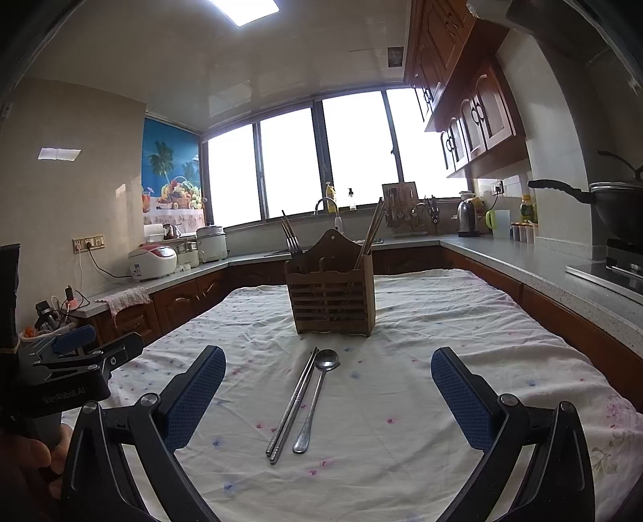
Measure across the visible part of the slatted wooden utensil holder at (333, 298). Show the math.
True size ≈ 19.1 cm
Opposite edges: (326, 231), (332, 331)
Size in the image = sqrt((332 - 326)^2 + (331 - 231)^2) = 100 px
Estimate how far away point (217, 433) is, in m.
0.206
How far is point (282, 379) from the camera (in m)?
0.312
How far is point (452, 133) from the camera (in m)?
1.396
